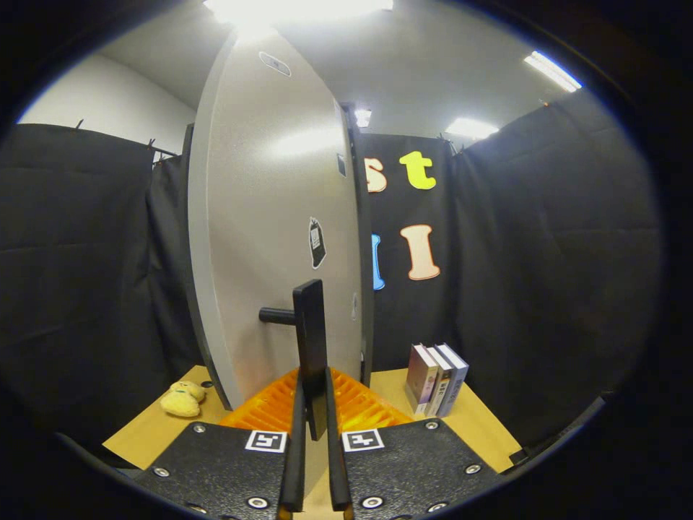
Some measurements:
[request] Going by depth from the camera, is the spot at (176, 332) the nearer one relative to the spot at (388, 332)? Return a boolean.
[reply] true
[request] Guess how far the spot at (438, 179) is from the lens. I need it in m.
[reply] 1.33 m
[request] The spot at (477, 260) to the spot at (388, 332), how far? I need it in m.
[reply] 0.69 m
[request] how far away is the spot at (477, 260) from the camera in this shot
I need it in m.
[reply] 1.17 m
